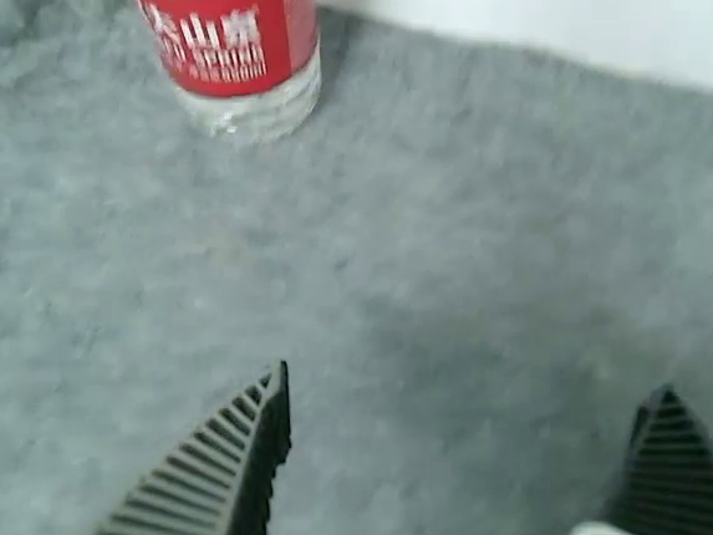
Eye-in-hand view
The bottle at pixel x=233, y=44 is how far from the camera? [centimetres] Approx. 19.6 centimetres.
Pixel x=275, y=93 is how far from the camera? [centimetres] Approx. 22.1 centimetres.
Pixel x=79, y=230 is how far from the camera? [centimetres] Approx. 22.2 centimetres.
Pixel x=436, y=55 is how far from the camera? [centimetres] Approx. 23.9 centimetres.
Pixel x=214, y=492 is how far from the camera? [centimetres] Approx. 8.6 centimetres.
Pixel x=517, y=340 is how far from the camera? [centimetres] Approx. 20.4 centimetres.
